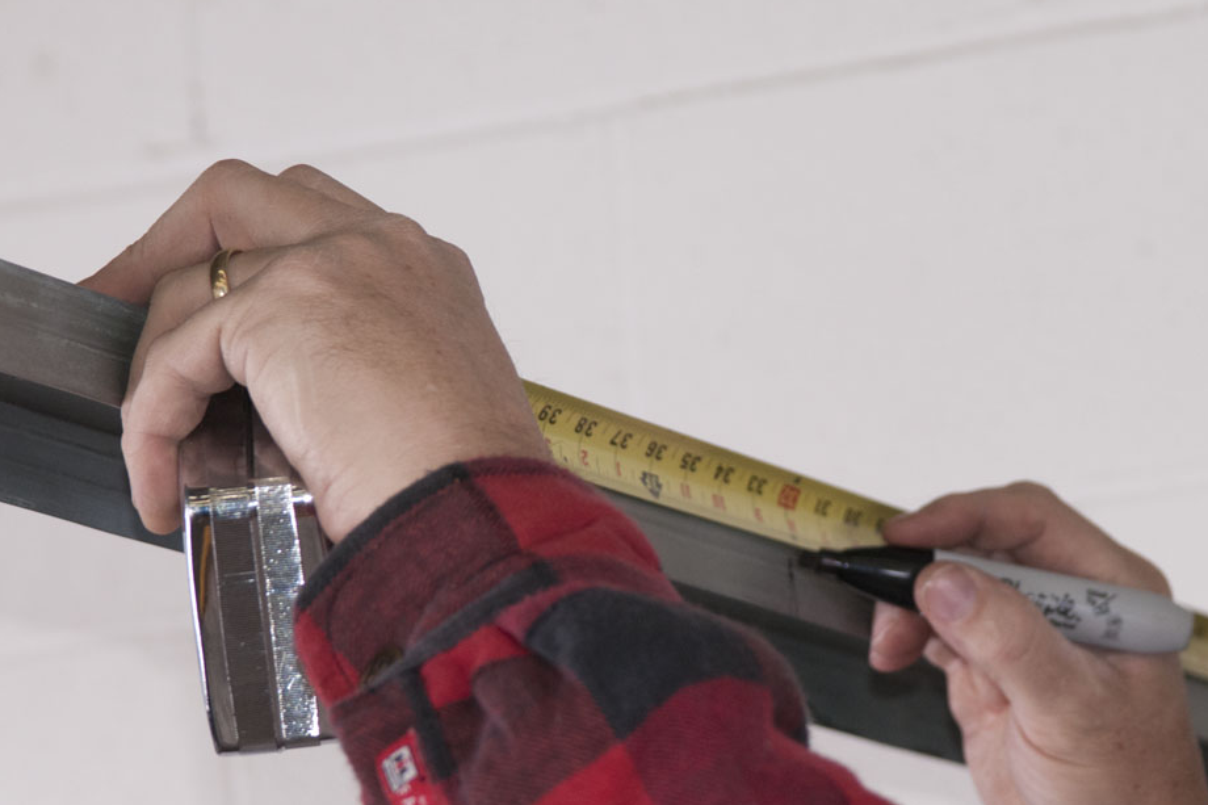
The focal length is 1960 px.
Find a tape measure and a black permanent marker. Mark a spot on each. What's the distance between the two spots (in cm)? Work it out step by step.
Tape measure: at (701, 476), depth ≈ 58.2 cm
Black permanent marker: at (1043, 591), depth ≈ 62.6 cm
Gap in the image plane ≈ 11.3 cm
Depth gap = 62.6 - 58.2 = 4.4 cm
Distance = √(gap in the image plane² + depth gap²) = √(11.3² + 4.4²) = 12.1 cm
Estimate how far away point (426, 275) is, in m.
0.47
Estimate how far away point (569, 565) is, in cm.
43.4
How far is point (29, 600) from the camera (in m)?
0.85
